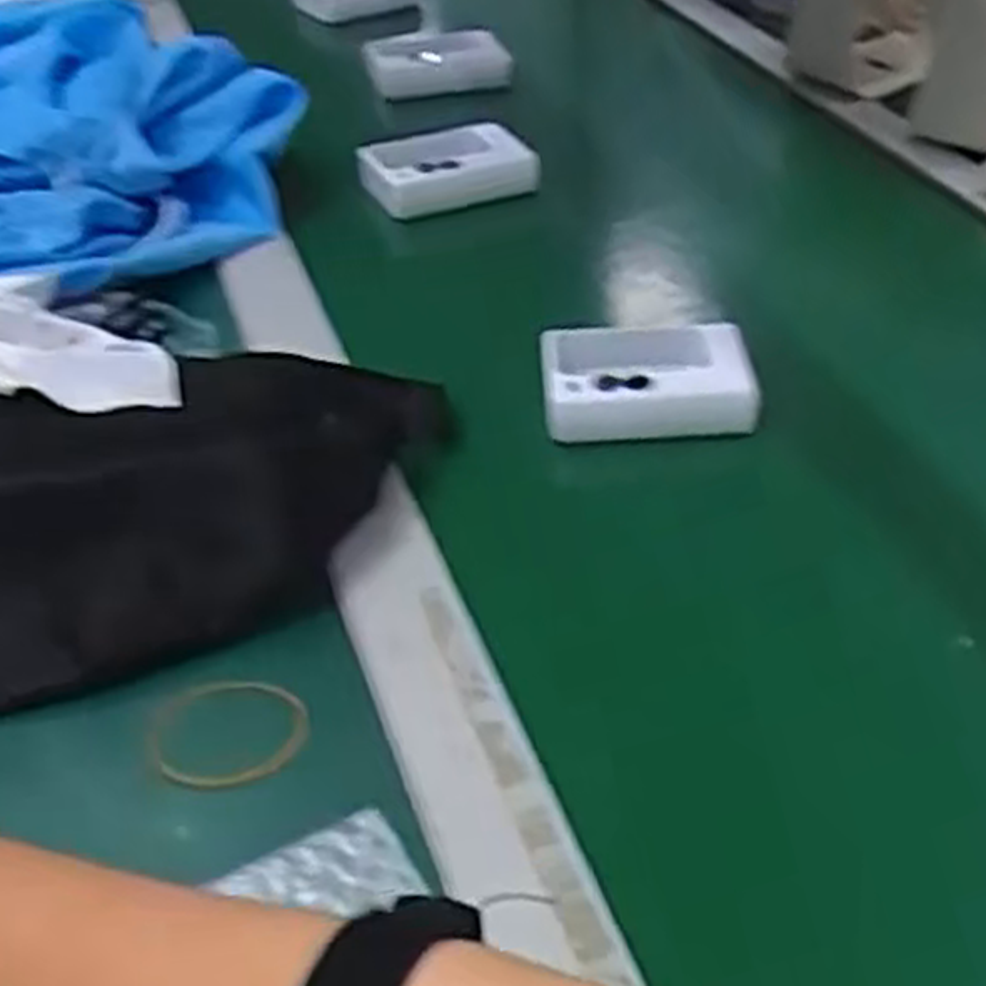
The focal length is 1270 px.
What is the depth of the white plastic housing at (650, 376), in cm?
60.8
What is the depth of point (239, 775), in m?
0.438
